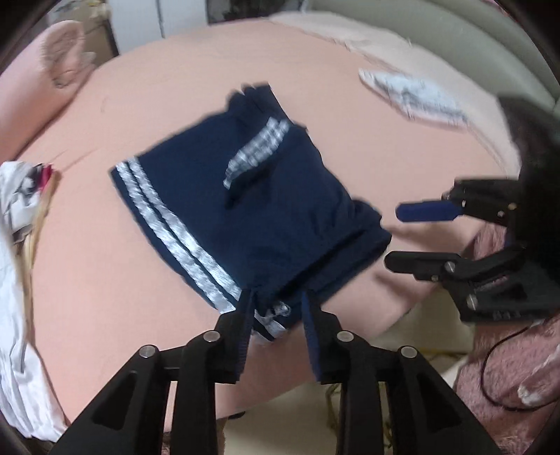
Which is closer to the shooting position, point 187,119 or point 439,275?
point 439,275

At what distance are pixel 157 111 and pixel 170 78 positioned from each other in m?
0.148

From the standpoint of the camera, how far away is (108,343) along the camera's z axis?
4.85 inches

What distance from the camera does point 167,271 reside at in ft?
0.504

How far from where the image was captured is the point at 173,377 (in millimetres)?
65

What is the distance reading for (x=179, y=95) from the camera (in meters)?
0.269

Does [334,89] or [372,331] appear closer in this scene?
[372,331]

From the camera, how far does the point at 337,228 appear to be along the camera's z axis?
0.510ft

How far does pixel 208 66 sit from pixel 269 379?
1.683ft

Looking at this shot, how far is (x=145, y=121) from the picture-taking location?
0.791 ft

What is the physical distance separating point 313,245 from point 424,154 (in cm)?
22.0

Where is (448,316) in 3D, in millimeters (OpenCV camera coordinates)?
(153, 71, 137)

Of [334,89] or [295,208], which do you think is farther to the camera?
[334,89]

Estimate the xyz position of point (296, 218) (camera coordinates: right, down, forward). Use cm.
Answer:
(1.5, -1.5, 16.2)

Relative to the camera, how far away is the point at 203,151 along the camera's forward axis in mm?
201

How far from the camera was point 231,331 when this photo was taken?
0.084 metres

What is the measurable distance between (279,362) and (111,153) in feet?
1.047

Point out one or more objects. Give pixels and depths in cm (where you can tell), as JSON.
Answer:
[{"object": "folded pale garment", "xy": [413, 94], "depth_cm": 26.4}, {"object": "pink bed", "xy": [350, 147], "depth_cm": 21.7}, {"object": "rolled pink duvet", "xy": [42, 87]}]
